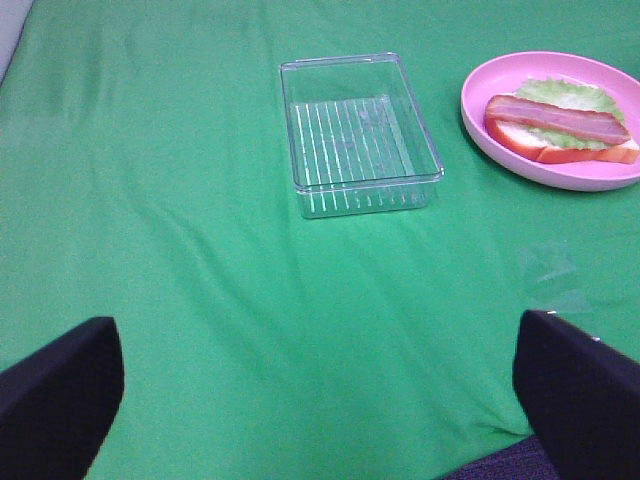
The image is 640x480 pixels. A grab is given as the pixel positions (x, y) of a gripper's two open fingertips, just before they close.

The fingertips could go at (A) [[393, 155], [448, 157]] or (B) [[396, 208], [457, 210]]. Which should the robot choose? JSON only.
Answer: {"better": "A", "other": "finger_hits_object"}

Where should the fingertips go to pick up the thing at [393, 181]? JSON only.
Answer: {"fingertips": [[392, 131], [430, 130]]}

